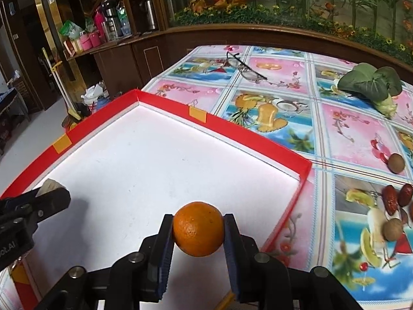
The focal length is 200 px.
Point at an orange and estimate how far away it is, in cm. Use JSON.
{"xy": [199, 232], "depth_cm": 9.9}
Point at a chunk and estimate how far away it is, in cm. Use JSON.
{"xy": [51, 186], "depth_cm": 13.4}
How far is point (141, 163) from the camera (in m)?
0.199
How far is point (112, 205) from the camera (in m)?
0.168
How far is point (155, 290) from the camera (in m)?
0.063
